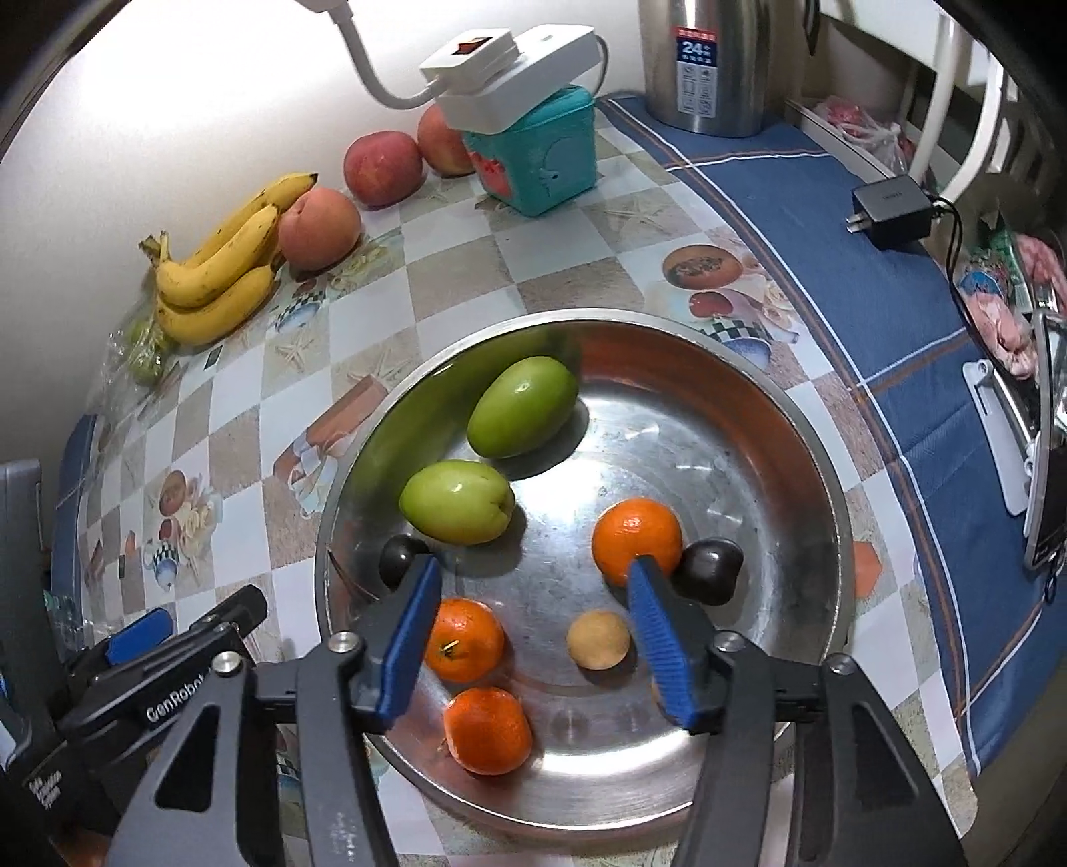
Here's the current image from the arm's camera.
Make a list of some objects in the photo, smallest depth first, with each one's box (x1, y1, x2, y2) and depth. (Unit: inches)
1. black round fruit: [672, 538, 744, 606], 5.8 in
2. small brown ball: [566, 610, 631, 670], 5.8 in
3. green fruit: [399, 460, 515, 545], 6.5 in
4. green fruit: [467, 356, 578, 459], 6.9 in
5. black round fruit: [379, 534, 430, 590], 7.0 in
6. metal bowl: [315, 309, 854, 842], 7.6 in
7. teal plastic box: [463, 85, 596, 217], 8.5 in
8. red apple: [278, 187, 362, 271], 9.9 in
9. yellow banana: [182, 173, 318, 267], 10.3 in
10. red apple: [417, 103, 474, 177], 10.5 in
11. red apple: [343, 131, 425, 208], 10.5 in
12. yellow banana: [156, 265, 274, 346], 11.0 in

